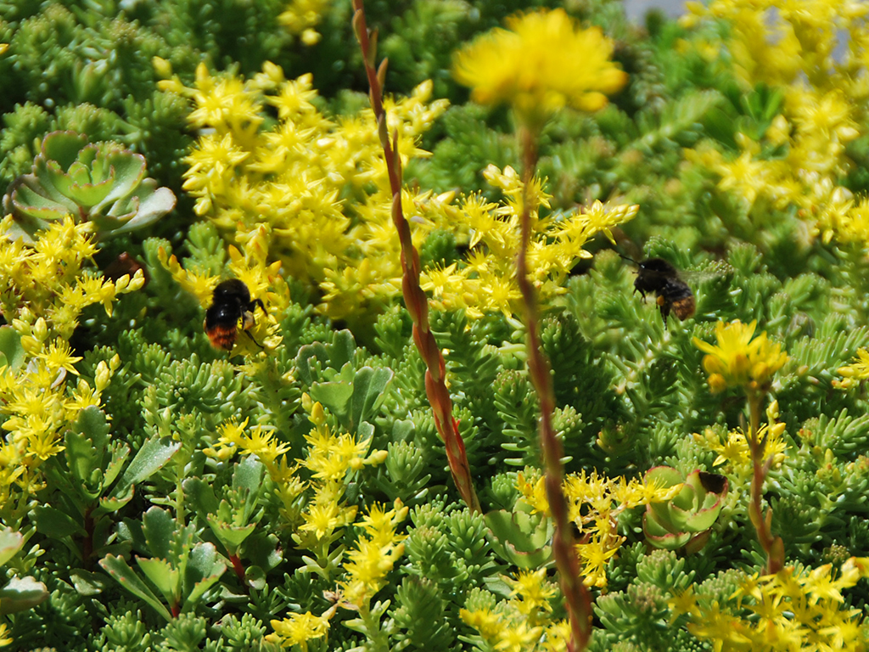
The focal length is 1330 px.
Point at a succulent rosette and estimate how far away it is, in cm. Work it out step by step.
Location: (684, 508)
Edge pixels: (657, 547), (709, 473)
Span in the image = √((709 − 657)² + (547 − 473)²) = 90 px
Real span ≈ 2.4 cm
Depth = focal length × real span ÷ span in the image = 1330 × 2.4 ÷ 90 = 35.5 cm
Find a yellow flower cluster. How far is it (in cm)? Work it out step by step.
Location: (356, 199)
Edge pixels: (160, 84), (568, 272)
Span in the image = √((568 − 160)² + (272 − 84)²) = 449 px
Real span ≈ 14.2 cm
Depth = focal length × real span ÷ span in the image = 1330 × 14.2 ÷ 449 = 42.1 cm
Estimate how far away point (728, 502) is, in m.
0.361
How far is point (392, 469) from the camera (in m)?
0.367
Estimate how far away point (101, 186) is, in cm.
41.3
